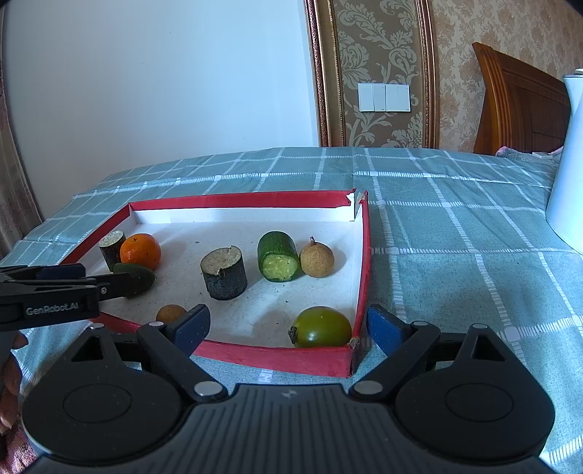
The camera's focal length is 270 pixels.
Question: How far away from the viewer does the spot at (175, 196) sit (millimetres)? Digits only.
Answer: 427

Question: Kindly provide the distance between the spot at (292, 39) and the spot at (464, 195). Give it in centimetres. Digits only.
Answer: 69.1

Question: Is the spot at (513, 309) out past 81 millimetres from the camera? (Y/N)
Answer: Y.

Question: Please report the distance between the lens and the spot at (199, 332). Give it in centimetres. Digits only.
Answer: 11.0

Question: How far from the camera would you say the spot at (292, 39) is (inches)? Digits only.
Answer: 26.1

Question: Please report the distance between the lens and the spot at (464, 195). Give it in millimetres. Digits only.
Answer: 325

